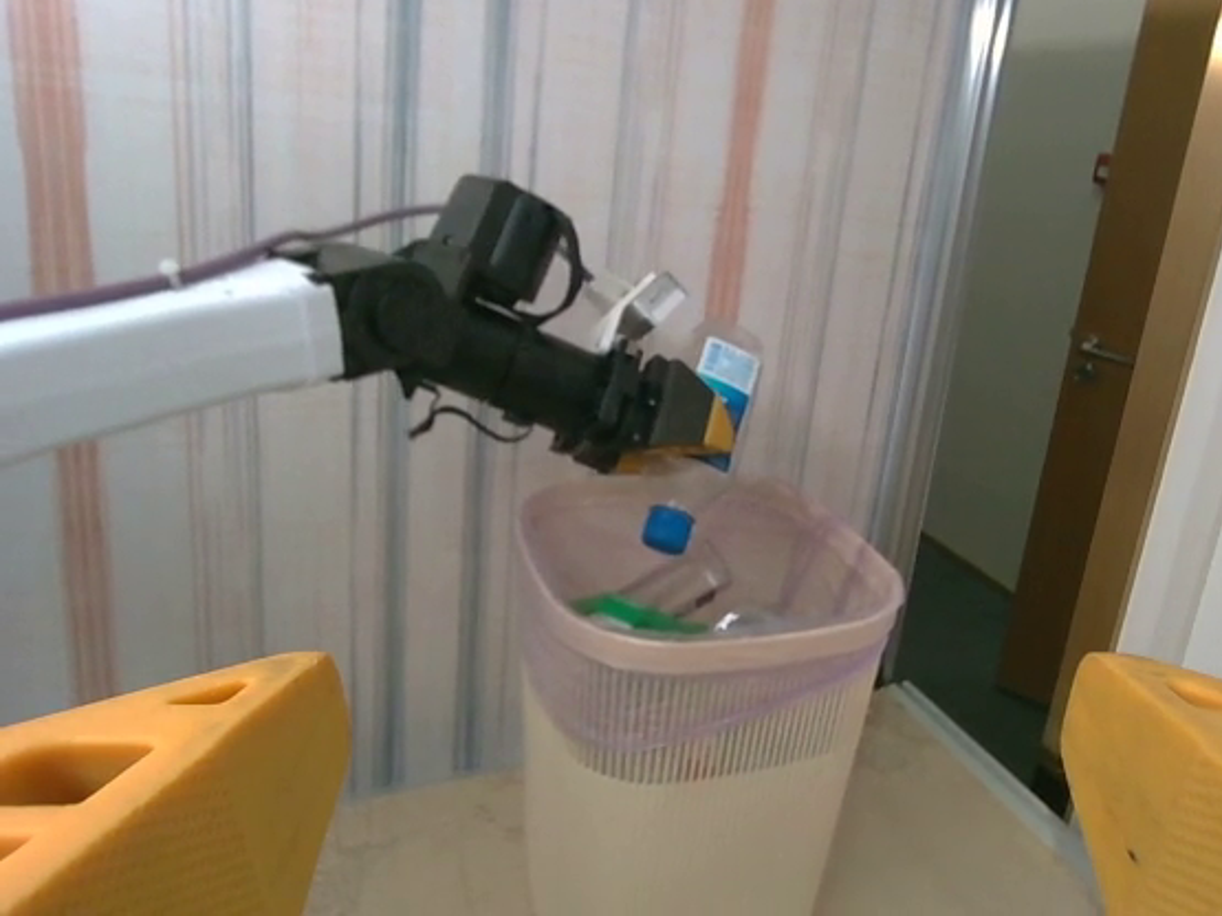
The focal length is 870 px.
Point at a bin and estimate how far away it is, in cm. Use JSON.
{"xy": [688, 760], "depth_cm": 50.9}
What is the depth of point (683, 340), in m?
0.806
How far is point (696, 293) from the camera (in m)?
0.823
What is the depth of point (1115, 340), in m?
2.049
